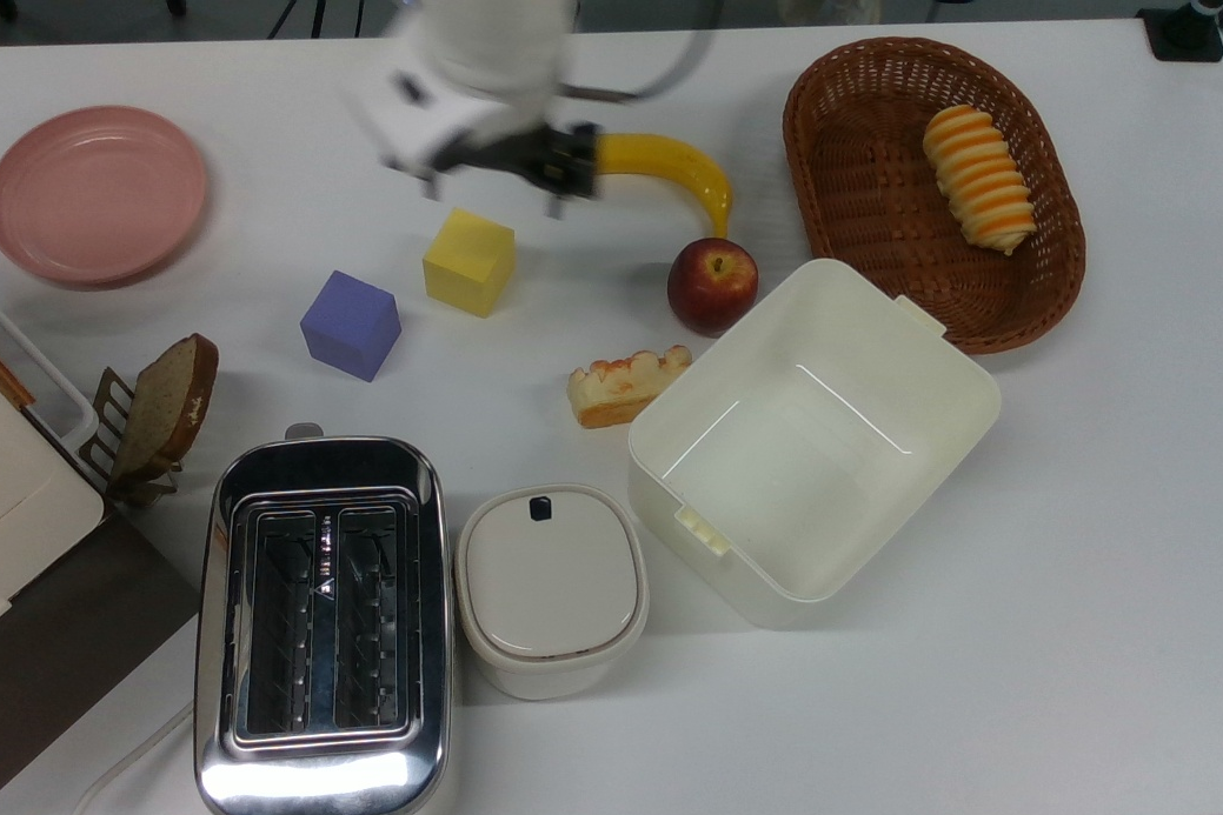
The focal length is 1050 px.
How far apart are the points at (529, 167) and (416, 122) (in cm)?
14.2
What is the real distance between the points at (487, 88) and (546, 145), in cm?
12.2
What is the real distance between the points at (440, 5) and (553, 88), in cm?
9.7
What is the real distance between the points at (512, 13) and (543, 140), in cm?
16.5
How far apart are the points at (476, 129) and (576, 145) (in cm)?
11.7
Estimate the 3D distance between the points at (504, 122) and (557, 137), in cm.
10.5
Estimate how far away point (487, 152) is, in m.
0.657
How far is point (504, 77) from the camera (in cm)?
56.5
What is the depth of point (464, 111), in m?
0.583
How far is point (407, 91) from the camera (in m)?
0.589
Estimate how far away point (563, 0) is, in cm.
52.0
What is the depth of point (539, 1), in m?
0.509
